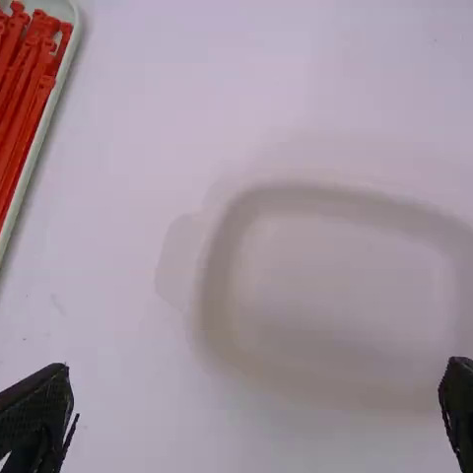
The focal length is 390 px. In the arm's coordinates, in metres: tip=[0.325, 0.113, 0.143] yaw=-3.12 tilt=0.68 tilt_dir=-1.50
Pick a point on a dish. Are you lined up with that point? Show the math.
Dish: at (334, 286)
Spot straight below the gripper: (270, 349)
Offset right in the picture ≈ 0.046 m
Offset up in the picture ≈ 0.043 m
Picture right, in the arm's axes = (cos(yaw), sin(yaw)) = (cos(-3.12), sin(-3.12)) = (-1.000, -0.022)
Picture up, in the arm's axes = (-sin(yaw), cos(yaw)) = (0.022, -1.000)
Move = offset right × picture right + offset up × picture up = 0.046 × (-1.000, -0.022) + 0.043 × (0.022, -1.000) = (-0.045, -0.044) m
Target = tip + move = (0.325, 0.113) + (-0.045, -0.044) = (0.280, 0.069) m
Distance to move = √((-0.045)² + (-0.044)²) = 0.063 m
Lined up (within 0.02 m)? 0.063 ≥ 0.02, so no
